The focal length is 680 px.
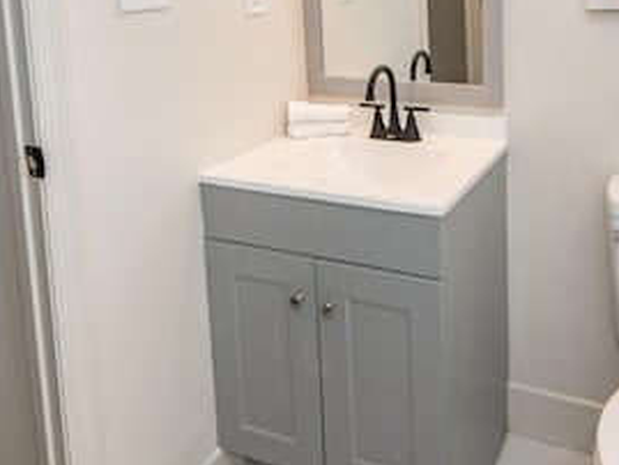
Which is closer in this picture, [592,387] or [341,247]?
[341,247]

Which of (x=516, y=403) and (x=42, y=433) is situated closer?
(x=42, y=433)

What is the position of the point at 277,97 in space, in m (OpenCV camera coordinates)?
(-0.08, -0.37, 1.89)

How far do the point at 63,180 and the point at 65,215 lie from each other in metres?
0.06

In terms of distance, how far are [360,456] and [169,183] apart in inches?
29.3

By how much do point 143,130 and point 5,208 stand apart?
0.28m

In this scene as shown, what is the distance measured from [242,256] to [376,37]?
698mm

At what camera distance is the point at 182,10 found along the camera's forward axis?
1526 mm

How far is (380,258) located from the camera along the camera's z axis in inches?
57.1

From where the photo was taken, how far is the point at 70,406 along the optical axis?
148 centimetres

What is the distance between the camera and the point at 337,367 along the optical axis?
5.25ft

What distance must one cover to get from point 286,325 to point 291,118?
0.57m

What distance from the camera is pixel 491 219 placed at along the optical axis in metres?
1.66

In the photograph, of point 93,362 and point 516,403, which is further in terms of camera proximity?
point 516,403

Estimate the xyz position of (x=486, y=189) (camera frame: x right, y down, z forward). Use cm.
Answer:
(43, -10, 160)

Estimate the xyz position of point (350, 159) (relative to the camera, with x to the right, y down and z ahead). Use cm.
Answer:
(12, -20, 186)

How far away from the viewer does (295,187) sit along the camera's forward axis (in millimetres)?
1522

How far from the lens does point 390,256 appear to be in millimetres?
1436

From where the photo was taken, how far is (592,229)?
65.1 inches

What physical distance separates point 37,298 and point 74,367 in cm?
15

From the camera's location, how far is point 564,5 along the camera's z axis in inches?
59.6
